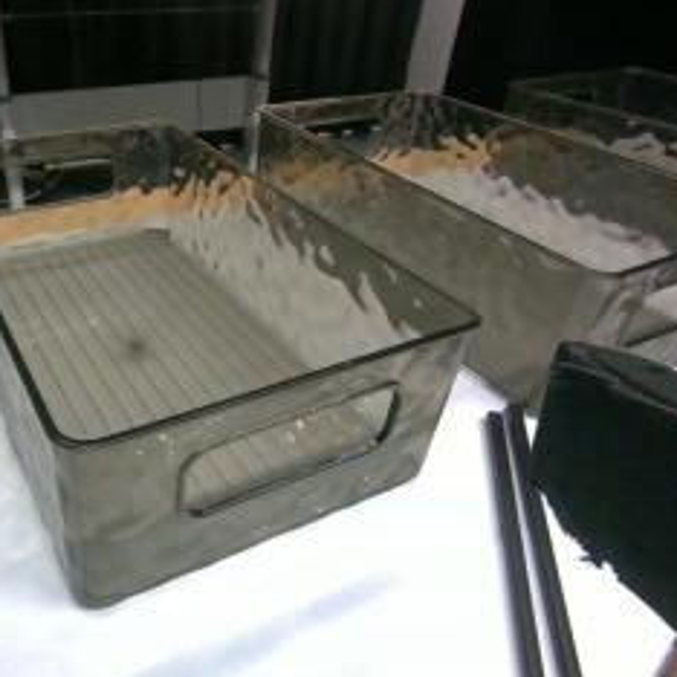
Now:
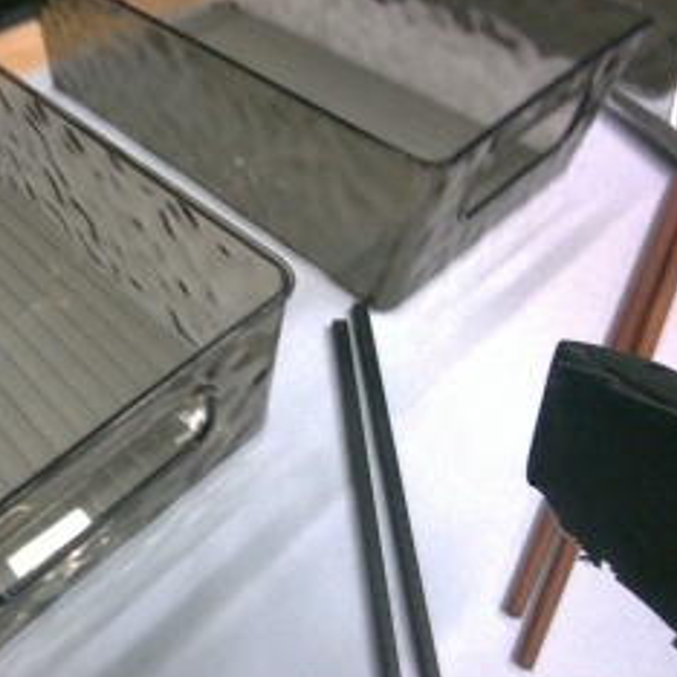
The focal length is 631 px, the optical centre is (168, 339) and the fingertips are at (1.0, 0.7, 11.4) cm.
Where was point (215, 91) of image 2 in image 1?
[404, 218]
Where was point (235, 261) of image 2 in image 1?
[425, 312]
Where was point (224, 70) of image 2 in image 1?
[416, 200]
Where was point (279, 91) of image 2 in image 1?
[466, 213]
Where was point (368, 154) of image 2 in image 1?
[541, 268]
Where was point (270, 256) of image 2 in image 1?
[460, 301]
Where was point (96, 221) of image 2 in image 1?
[292, 293]
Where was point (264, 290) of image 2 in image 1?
[454, 321]
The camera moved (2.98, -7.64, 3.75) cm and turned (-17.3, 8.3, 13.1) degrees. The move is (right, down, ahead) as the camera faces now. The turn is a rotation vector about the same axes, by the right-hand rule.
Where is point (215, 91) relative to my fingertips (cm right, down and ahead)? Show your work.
Match in image 1: (404, 218)
Lens distortion: small
Corrected for the turn = (404, 218) rotated by (17.3, -8.3, -13.1) degrees = (268, -34)
Parallax in y = -34 - 91 = -125 px
Pixels from centre = -34 - 339 = -373 px
Depth = (focal length * move down - pixels from centre * move ahead) / parallax = (631 * (-7.64) - (-373) * 3.75) / (-125) = (-4820.84 - (-1398.75)) / (-125) = -3422.09 / (-125) = 27.4 cm
Right of the camera = (x - centre x) * depth / focal length = (215 - 168) * 27.4 / 631 = 2.0 cm
Down from the camera = (y - centre y) * depth / focal length = (91 - 339) * 27.4 / 631 = -10.8 cm
From the fingertips = (right, down, depth) - fingertips = (2.0, -10.8, 27.4) - (1.0, 0.7, 11.4) = (1.0, -11.5, 16.0) cm
Between the fingers? no
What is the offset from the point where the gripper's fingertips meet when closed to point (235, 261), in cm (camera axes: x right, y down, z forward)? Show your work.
Match in image 1: (425, 312)
Lens distortion: small
Corrected for the turn = (425, 312) rotated by (17.3, -8.3, -13.1) degrees = (303, 69)
Parallax in y = 69 - 261 = -192 px
Pixels from centre = 69 - 339 = -270 px
Depth = (focal length * move down - pixels from centre * move ahead) / parallax = (631 * (-7.64) - (-270) * 3.75) / (-192) = (-4820.84 - (-1012.5)) / (-192) = -3808.34 / (-192) = 19.8 cm
Right of the camera = (x - centre x) * depth / focal length = (235 - 168) * 19.8 / 631 = 2.1 cm
Down from the camera = (y - centre y) * depth / focal length = (261 - 339) * 19.8 / 631 = -2.4 cm
From the fingertips = (right, down, depth) - fingertips = (2.1, -2.4, 19.8) - (1.0, 0.7, 11.4) = (1.1, -3.1, 8.4) cm
Between the fingers? no
